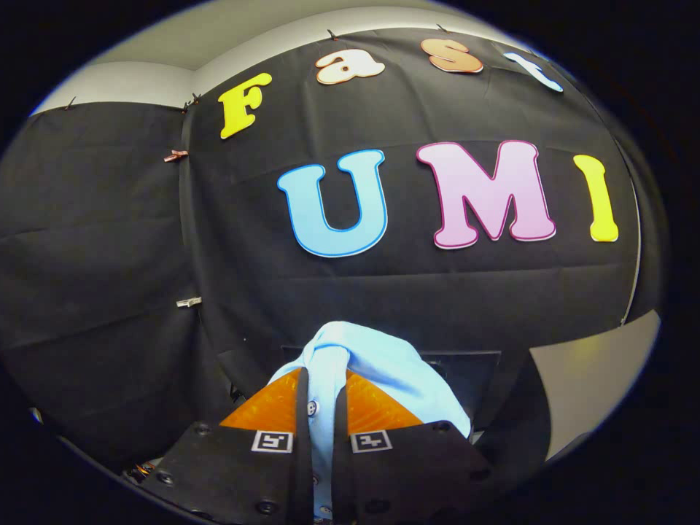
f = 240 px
Question: Between the spot at (442, 326) and the spot at (290, 233), which is at greater depth?
Answer: The spot at (290, 233).

Question: Which is the more distant of the spot at (528, 306) and the spot at (193, 419)?
Answer: The spot at (193, 419).

Question: Depth of the spot at (459, 250) from the viewer?
Answer: About 53.0 centimetres.

Question: What's the depth of the spot at (267, 98) in this frame?
Answer: About 60.7 centimetres.

Question: Please estimate how far the spot at (290, 233) lies from the spot at (329, 142).
Answer: About 31.7 centimetres.

Question: What distance separates the spot at (329, 142) from the camera?
Answer: About 58.3 centimetres.

Question: Roughly how far is the spot at (193, 419) from the spot at (528, 306) in the actual scene?
Answer: About 125.4 centimetres.

Question: need distance the spot at (459, 250) to the spot at (267, 98)
Answer: About 83.0 centimetres.

